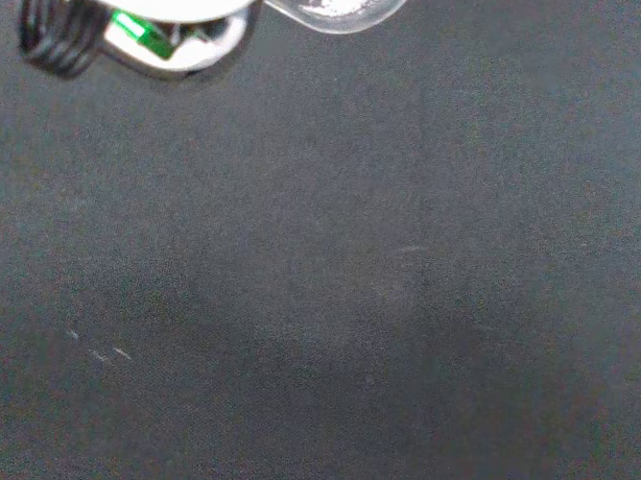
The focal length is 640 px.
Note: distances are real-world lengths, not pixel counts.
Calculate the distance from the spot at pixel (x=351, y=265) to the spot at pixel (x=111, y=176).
8.5 centimeters

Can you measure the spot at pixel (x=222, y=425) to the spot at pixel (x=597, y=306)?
14.5 centimeters

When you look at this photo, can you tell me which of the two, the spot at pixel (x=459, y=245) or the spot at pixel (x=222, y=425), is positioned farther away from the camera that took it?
the spot at pixel (x=459, y=245)

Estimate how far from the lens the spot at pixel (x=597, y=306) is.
24.0 centimeters

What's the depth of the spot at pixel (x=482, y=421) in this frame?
20.9 centimeters

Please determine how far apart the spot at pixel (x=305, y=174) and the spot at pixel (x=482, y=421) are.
10.3 centimeters

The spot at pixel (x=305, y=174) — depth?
22.9 centimeters

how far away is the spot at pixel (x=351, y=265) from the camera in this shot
21.9 centimeters

